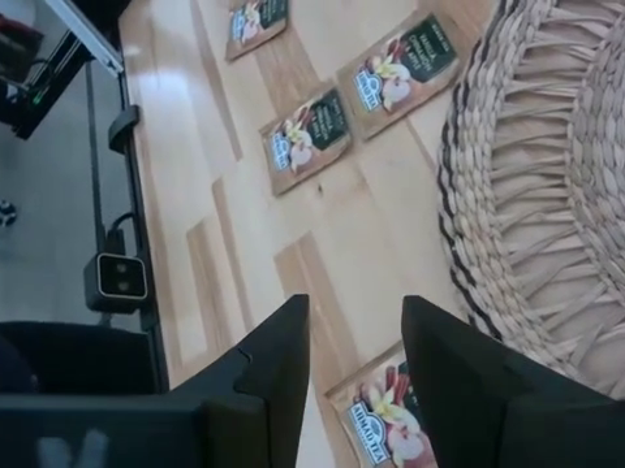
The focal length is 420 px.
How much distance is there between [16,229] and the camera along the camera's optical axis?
3061 mm

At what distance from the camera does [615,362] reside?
0.18 metres

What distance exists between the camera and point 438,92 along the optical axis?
0.857ft

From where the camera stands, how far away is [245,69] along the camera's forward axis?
0.39 meters

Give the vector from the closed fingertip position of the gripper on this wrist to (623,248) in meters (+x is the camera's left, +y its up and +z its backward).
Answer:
(-0.126, 0.013, -0.075)

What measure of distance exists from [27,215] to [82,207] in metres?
0.82

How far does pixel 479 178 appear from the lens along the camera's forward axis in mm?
230

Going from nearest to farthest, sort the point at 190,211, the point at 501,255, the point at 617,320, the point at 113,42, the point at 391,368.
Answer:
1. the point at 617,320
2. the point at 501,255
3. the point at 391,368
4. the point at 190,211
5. the point at 113,42

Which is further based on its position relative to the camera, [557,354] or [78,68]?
[78,68]

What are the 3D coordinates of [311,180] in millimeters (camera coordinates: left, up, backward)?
(0, 39, -309)

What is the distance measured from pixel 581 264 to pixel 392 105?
0.485 ft

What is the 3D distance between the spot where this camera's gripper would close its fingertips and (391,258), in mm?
152

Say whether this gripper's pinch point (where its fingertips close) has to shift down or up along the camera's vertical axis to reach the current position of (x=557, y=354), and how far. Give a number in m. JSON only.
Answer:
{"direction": "down", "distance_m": 0.036}

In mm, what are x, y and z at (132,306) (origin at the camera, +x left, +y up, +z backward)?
(161, -65, -377)

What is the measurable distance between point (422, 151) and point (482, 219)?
0.198 ft

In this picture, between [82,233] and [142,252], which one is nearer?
[142,252]

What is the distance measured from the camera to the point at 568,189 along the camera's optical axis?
8.01 inches

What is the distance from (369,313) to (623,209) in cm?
14.0

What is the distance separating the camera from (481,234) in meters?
0.22

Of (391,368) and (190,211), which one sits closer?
(391,368)

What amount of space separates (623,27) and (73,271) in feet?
8.76

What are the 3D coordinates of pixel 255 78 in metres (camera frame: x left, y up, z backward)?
(0.050, 0.138, -0.376)

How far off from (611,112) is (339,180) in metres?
0.16

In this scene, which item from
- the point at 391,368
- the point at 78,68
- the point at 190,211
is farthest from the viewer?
the point at 78,68

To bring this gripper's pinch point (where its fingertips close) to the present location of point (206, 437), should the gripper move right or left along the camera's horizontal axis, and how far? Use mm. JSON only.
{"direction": "left", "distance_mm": 21}

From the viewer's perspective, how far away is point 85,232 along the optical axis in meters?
2.40

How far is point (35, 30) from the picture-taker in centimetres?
334.4
